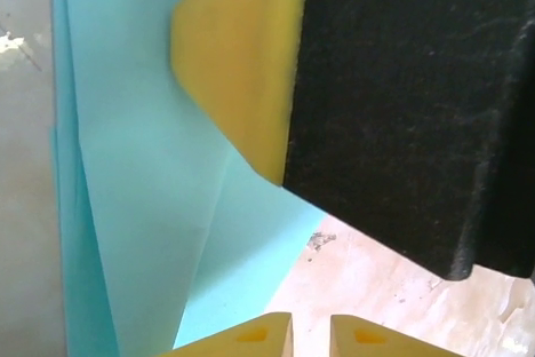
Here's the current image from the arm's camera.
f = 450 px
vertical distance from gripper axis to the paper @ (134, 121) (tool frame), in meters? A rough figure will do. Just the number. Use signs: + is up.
0.04

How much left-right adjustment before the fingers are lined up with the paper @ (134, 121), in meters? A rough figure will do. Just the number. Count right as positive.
-0.04

